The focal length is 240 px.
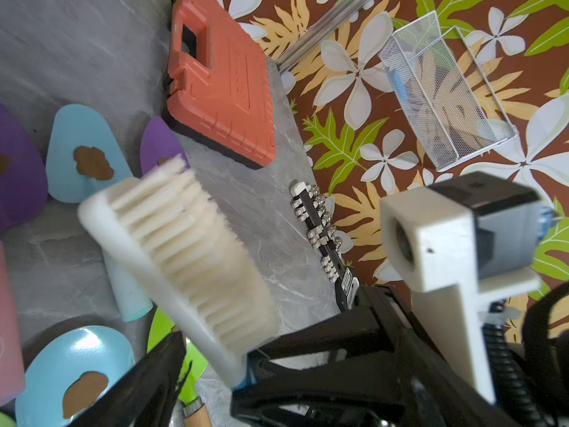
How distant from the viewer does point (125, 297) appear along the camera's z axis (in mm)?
215

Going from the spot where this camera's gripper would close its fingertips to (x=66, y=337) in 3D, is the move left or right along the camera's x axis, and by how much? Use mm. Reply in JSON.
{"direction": "left", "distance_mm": 171}

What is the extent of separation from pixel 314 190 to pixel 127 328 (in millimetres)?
453

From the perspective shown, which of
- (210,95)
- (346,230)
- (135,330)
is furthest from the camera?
(346,230)

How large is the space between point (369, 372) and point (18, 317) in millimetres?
250

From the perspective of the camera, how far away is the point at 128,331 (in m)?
0.233

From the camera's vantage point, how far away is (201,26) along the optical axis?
0.387m

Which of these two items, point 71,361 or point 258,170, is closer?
point 71,361

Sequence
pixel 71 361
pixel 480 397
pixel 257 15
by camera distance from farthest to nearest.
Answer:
pixel 257 15 > pixel 71 361 > pixel 480 397

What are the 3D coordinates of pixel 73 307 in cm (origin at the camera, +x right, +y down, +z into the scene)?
(-18.0, 7.5, 20.8)

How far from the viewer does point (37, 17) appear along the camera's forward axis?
0.824 ft

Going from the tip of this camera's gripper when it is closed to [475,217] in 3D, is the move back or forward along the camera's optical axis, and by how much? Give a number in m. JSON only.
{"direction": "back", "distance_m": 0.019}

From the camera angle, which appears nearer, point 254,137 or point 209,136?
point 209,136

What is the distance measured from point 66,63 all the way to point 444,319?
1.295 ft

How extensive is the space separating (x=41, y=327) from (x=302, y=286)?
0.365 meters

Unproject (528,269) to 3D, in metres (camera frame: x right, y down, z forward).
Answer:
(0.089, 0.019, 0.086)

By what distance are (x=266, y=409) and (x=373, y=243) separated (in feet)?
2.000

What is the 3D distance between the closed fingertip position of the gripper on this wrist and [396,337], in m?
0.065

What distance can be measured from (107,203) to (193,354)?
0.824ft

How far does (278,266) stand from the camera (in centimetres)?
43.3

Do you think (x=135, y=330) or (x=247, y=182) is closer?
(x=135, y=330)

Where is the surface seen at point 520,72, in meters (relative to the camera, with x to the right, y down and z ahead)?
(0.466, -0.261, 0.461)

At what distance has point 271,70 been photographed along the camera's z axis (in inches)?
25.77

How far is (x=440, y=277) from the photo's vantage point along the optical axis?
85 millimetres

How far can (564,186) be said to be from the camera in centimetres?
44.4

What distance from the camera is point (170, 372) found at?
0.285 ft

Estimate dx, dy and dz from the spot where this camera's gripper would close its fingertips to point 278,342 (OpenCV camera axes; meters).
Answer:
(-0.005, 0.013, 0.029)
